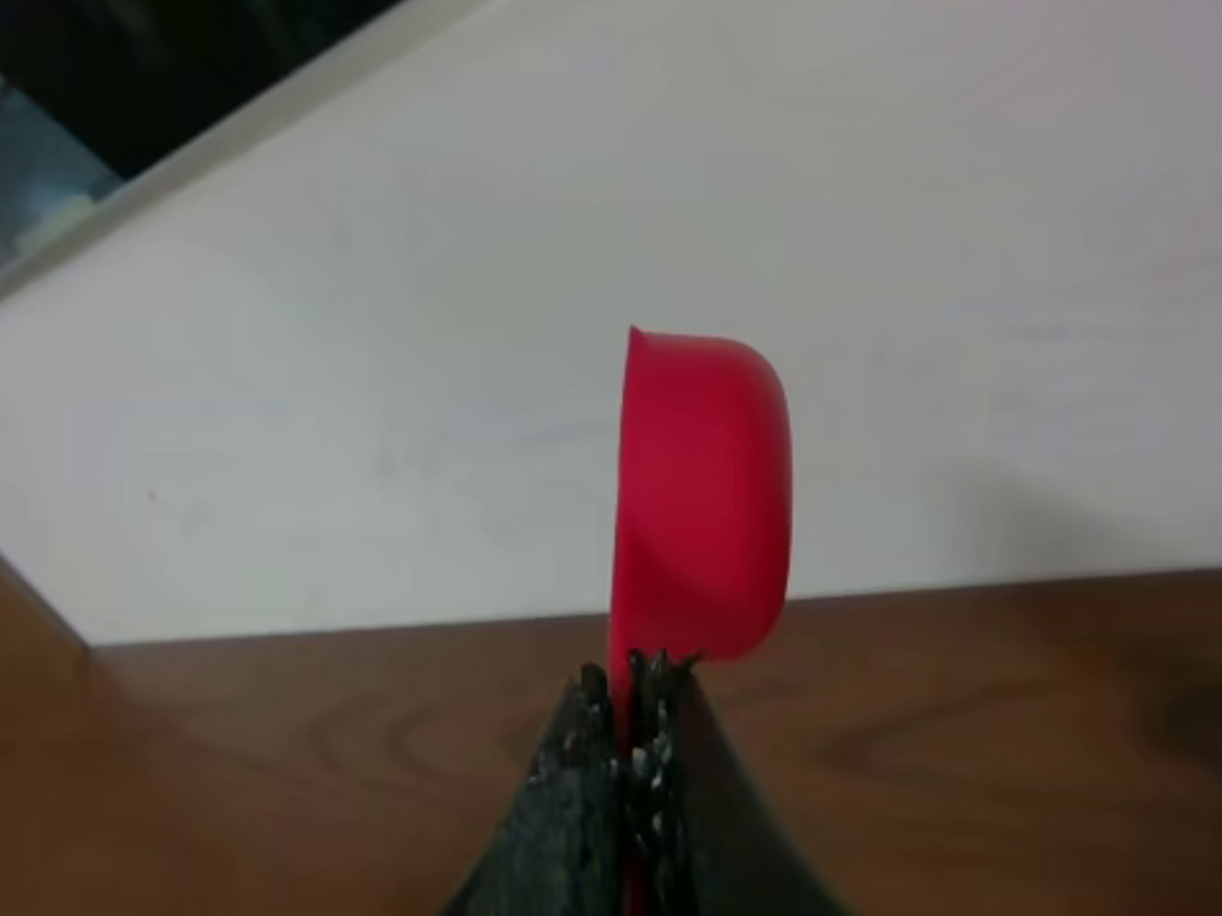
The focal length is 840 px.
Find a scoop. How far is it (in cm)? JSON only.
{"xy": [701, 564], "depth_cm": 10.4}
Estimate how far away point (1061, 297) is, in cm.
34.4
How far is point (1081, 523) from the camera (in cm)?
39.9
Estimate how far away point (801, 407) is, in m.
0.42
